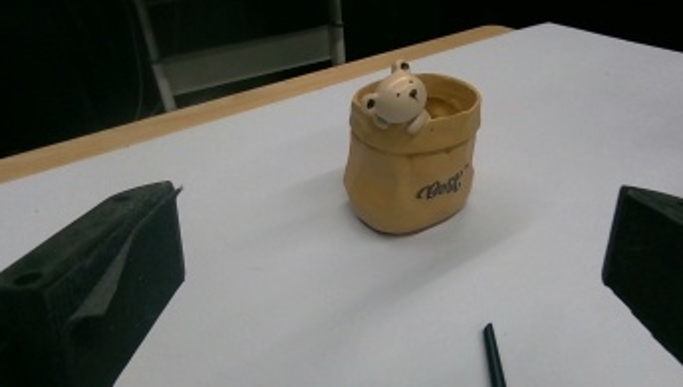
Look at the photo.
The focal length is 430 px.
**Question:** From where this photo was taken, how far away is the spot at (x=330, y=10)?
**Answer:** 1750 mm

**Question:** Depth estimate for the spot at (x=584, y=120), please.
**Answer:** 378 mm

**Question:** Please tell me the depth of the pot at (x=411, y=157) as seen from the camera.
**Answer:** 237 mm

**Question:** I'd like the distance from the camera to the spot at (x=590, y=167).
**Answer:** 318 mm

